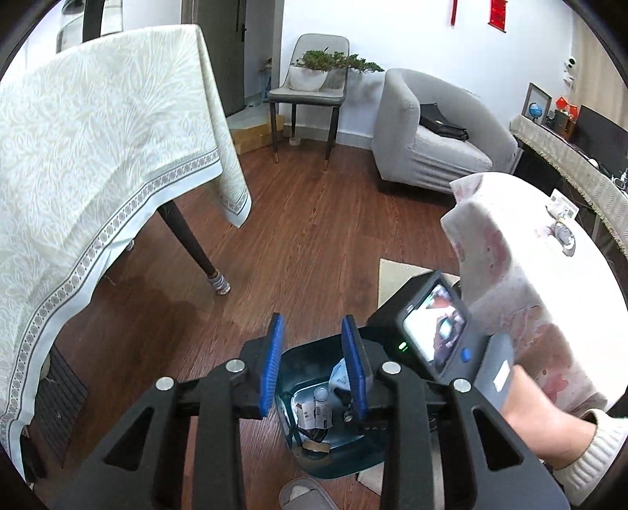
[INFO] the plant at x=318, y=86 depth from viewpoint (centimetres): 111.0
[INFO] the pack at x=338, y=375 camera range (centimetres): 25.3
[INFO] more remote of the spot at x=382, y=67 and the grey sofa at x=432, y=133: spot at x=382, y=67
